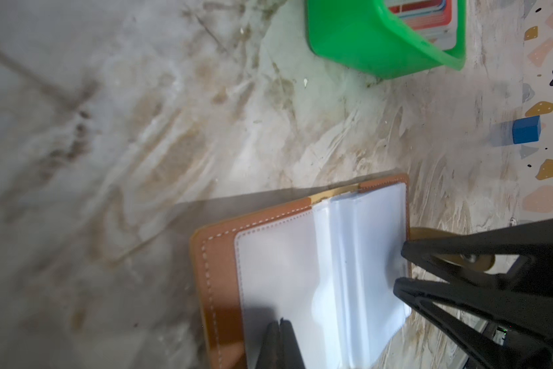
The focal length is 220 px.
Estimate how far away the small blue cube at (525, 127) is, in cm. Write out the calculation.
Physical size: about 4.0 cm
Opposite edges: (524, 118), (528, 142)
Size in pixels = sqrt((528 - 524)^2 + (142 - 118)^2) = 24 px
Depth = focal length * physical size / size in pixels = 220 * 4.0 / 24 = 36.7 cm
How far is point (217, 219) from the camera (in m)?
0.089
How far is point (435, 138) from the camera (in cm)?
20.7
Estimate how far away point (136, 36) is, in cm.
7.1
